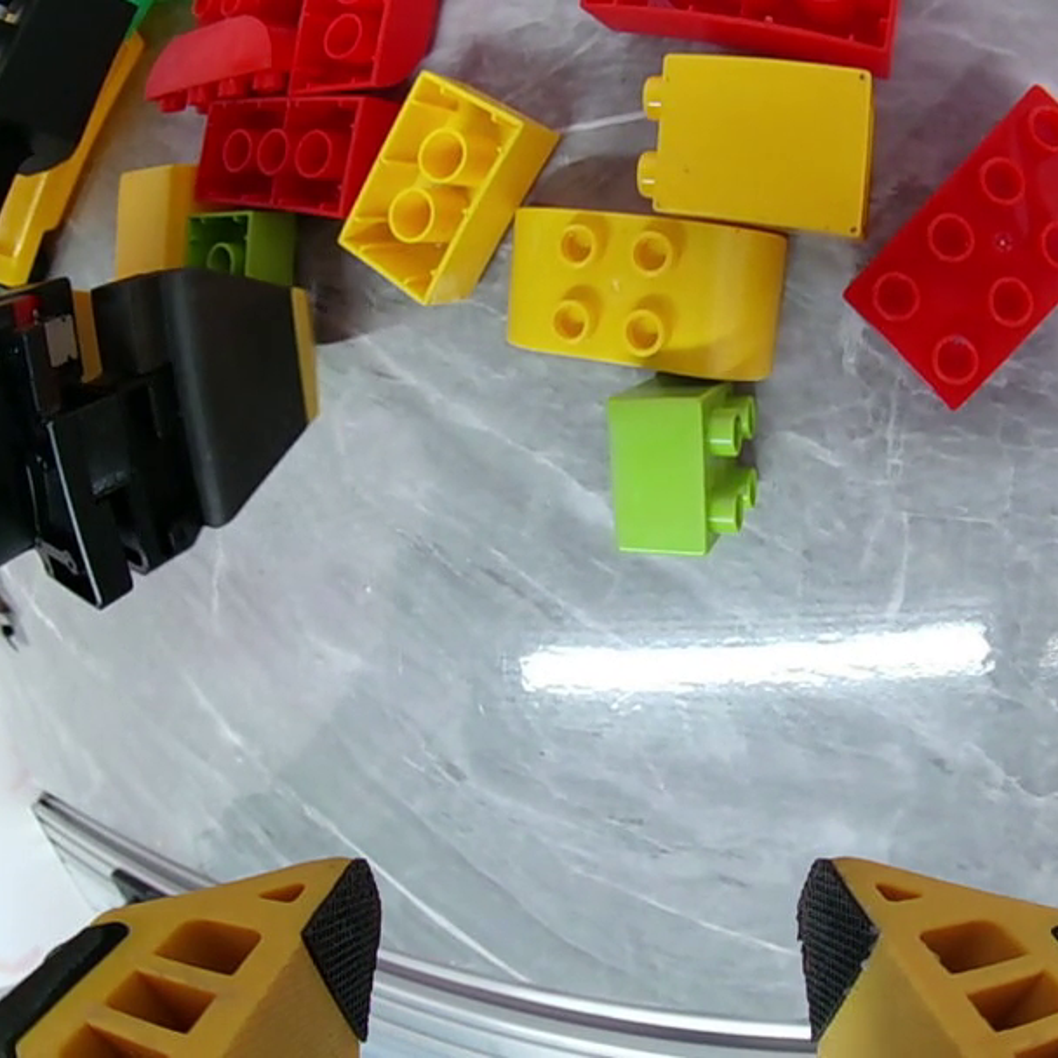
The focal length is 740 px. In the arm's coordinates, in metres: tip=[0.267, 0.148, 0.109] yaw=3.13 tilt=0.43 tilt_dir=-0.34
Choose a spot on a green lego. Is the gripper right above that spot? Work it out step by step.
Green lego: pixel (251, 244)
Going straight down, the gripper lands at: (758, 608)
Offset right in the picture ≈ -0.136 m
Offset up in the picture ≈ 0.093 m
Picture right, in the arm's axes = (cos(yaw), sin(yaw)) = (cos(3.13), sin(3.13)) = (-1.000, 0.012)
Picture up, in the arm's axes = (-sin(yaw), cos(yaw)) = (-0.012, -1.000)
Move = offset right × picture right + offset up × picture up = -0.136 × (-1.000, 0.012) + 0.093 × (-0.012, -1.000) = (0.135, -0.095) m
Goal = tip + move = (0.267, 0.148) + (0.135, -0.095) = (0.402, 0.053) m
Distance to move = √(0.135² + (-0.095)²) = 0.165 m
Lined up (within 0.02 m)? 0.165 ≥ 0.02, so no
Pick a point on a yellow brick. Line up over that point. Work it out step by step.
Yellow brick: pixel (764, 145)
Going straight down, the gripper lands at: (758, 608)
Offset right in the picture ≈ 0.004 m
Offset up in the picture ≈ 0.102 m
Picture right, in the arm's axes = (cos(yaw), sin(yaw)) = (cos(3.13), sin(3.13)) = (-1.000, 0.012)
Picture up, in the arm's axes = (-sin(yaw), cos(yaw)) = (-0.012, -1.000)
Move = offset right × picture right + offset up × picture up = 0.004 × (-1.000, 0.012) + 0.102 × (-0.012, -1.000) = (-0.005, -0.102) m
Goal = tip + move = (0.267, 0.148) + (-0.005, -0.102) = (0.262, 0.046) m
Distance to move = √((-0.005)² + (-0.102)²) = 0.102 m
Lined up before moving (within 0.02 m)? 0.102 ≥ 0.02, so no
